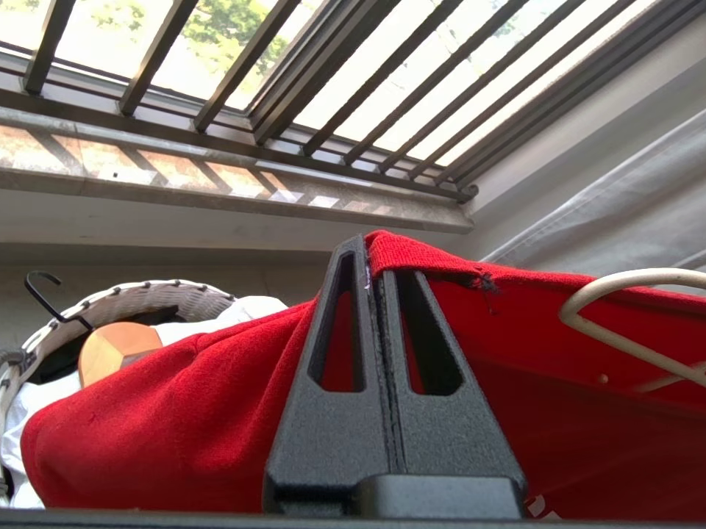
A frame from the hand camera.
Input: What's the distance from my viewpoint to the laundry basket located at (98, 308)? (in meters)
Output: 0.546
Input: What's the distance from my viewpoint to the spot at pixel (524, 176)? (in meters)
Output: 1.418
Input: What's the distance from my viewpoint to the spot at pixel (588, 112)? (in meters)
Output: 1.286
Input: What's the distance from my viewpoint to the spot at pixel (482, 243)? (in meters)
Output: 1.560
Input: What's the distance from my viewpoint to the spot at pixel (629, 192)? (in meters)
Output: 0.801
